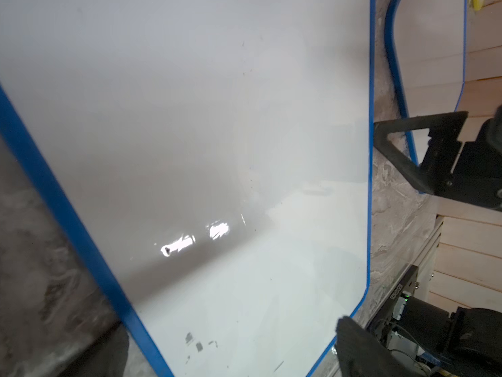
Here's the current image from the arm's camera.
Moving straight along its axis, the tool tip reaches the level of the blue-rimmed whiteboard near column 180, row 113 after 1.2 inches.
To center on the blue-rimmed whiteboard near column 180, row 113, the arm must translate left.
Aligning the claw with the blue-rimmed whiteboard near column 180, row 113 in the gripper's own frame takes 0.8 inches left and 3.0 inches up.
